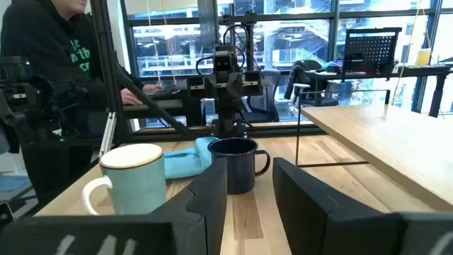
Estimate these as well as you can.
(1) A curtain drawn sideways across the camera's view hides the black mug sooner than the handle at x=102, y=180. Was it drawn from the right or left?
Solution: right
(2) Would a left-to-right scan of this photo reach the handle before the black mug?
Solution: yes
